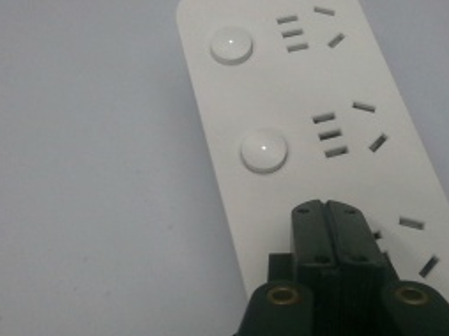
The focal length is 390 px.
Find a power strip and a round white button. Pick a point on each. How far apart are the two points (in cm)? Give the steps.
Power strip: at (313, 138), depth ≈ 12.3 cm
Round white button: at (232, 39), depth ≈ 13.2 cm
Gap in the image plane ≈ 4.5 cm
Depth gap = 13.2 − 12.3 = 0.9 cm
Distance = √(gap in the image plane² + depth gap²) = √(4.5² + 0.9²) = 4.6 cm
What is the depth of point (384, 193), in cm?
11.8
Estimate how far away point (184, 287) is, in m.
0.139
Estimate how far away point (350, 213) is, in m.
0.090
